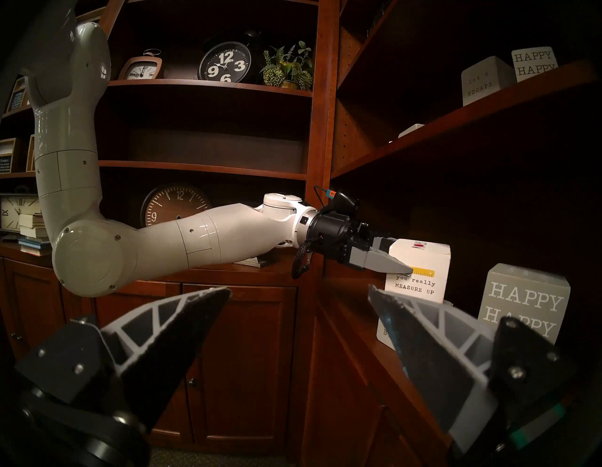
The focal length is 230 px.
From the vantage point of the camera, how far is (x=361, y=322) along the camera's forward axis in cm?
40.0

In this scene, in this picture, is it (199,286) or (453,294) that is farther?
(199,286)

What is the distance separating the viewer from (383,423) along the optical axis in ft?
0.800

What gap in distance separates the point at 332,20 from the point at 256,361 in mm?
1088

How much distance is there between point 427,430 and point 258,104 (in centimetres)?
85.3

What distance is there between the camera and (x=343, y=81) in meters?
0.556

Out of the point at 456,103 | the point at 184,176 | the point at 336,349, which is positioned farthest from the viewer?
the point at 184,176

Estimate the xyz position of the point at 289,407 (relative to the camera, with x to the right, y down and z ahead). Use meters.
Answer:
(-0.029, 0.624, 0.730)

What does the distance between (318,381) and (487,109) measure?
65.3 cm

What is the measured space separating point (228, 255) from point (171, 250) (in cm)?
9.0

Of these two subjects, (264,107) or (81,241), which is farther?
(264,107)

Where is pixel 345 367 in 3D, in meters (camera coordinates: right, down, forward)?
(0.083, 0.241, 0.378)

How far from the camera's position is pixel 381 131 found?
66.1 cm

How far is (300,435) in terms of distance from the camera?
27.10 inches

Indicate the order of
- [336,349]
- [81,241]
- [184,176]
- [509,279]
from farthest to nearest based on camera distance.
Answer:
[184,176], [336,349], [81,241], [509,279]

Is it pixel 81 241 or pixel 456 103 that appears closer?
pixel 81 241

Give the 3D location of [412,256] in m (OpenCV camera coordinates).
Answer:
(0.149, 0.035, 0.288)

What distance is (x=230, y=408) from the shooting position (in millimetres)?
707

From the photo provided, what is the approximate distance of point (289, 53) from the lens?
2.261 feet

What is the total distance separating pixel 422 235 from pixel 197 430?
3.347 ft

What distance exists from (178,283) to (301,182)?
462 mm

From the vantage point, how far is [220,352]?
68.5 centimetres

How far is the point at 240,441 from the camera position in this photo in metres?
0.721
